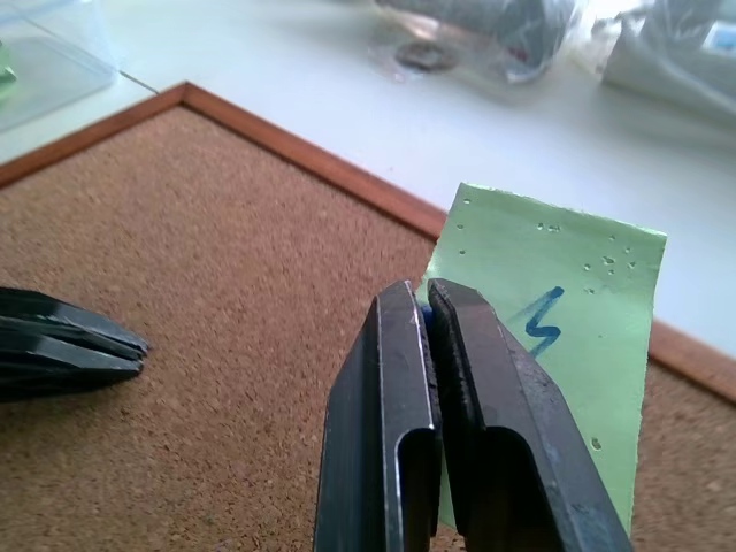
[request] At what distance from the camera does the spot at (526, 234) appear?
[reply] From the lens, the spot at (526, 234) is about 114 millimetres away.
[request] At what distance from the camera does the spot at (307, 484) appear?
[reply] From the lens, the spot at (307, 484) is about 140 millimetres away.
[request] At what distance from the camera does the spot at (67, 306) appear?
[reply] From the lens, the spot at (67, 306) is about 167 millimetres away.
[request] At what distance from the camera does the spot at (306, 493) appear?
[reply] From the lens, the spot at (306, 493) is about 138 millimetres away.
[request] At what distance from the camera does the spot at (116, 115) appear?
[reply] From the lens, the spot at (116, 115) is about 279 millimetres away.
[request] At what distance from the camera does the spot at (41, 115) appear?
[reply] From the lens, the spot at (41, 115) is about 295 millimetres away.
